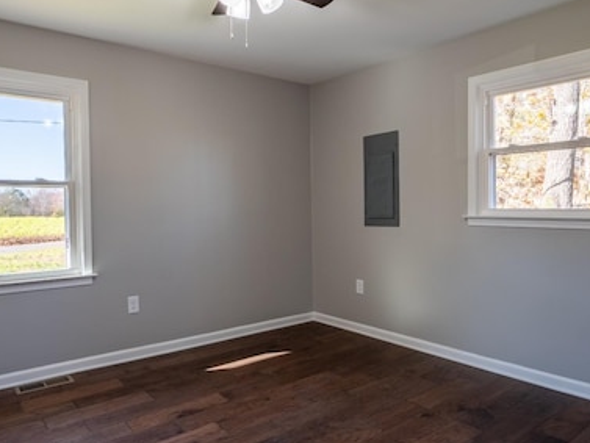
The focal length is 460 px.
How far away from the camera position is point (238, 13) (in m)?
2.09

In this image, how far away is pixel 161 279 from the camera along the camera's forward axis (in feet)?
12.0

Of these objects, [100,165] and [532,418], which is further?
[100,165]

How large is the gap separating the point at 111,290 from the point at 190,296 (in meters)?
0.66

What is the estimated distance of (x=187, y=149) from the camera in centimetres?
377

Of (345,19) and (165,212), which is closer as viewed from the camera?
(345,19)

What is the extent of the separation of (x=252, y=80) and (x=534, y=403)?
3305 millimetres

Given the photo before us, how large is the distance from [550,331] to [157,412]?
2493 mm

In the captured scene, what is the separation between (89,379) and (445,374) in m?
2.44

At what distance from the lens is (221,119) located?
3989 mm

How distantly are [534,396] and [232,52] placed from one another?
3198 millimetres

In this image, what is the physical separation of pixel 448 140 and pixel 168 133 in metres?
2.19

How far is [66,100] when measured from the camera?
3.18 m

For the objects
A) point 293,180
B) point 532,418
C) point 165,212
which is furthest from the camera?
point 293,180

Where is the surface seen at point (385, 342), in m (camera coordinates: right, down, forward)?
(0.77, 1.04, 3.95)

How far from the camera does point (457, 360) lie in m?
3.45

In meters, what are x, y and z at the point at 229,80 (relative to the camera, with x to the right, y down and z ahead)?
(-0.59, -1.24, 4.03)

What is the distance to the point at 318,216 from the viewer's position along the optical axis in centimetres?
463

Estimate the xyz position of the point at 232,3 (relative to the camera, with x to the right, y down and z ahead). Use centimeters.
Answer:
(-28, -95, 200)

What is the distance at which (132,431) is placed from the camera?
2.41 m

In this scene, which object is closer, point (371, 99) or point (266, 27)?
point (266, 27)

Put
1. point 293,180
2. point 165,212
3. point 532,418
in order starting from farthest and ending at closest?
point 293,180, point 165,212, point 532,418

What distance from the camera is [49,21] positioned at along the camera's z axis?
2917mm
